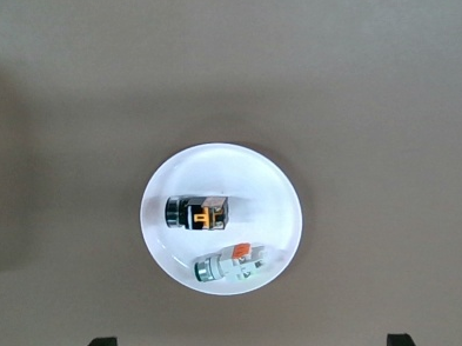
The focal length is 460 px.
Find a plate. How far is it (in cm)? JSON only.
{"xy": [265, 217], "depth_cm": 53.1}
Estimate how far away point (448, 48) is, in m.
0.48
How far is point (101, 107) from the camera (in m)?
0.51
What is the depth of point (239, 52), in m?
0.49
